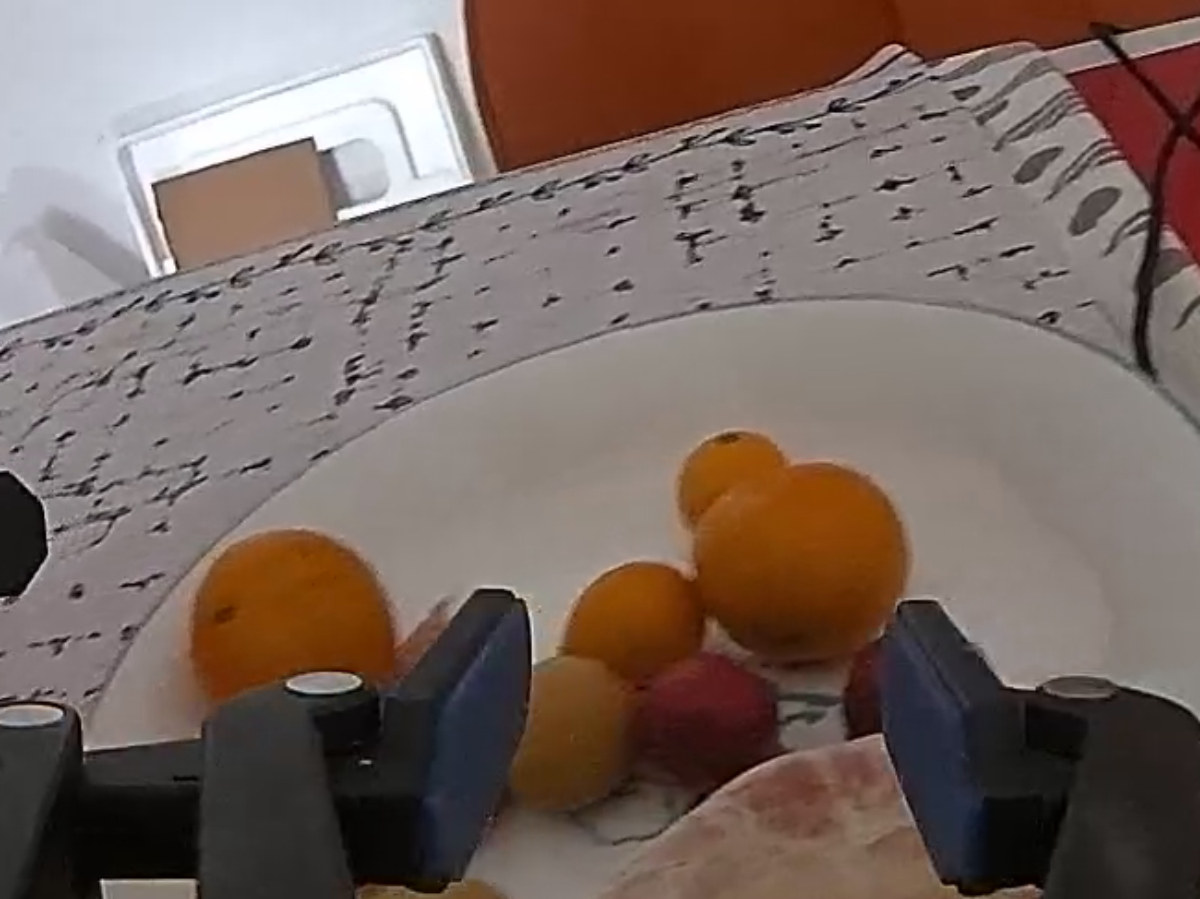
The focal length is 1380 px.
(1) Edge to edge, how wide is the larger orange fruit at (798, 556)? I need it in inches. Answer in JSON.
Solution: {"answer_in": 1.5}
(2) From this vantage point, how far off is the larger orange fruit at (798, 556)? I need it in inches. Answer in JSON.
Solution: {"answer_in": 9.3}
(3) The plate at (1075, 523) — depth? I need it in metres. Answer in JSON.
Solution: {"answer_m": 0.236}
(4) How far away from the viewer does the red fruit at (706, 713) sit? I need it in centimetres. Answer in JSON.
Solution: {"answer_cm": 22.0}
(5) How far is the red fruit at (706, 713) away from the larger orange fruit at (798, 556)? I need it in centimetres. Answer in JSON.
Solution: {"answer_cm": 3.2}
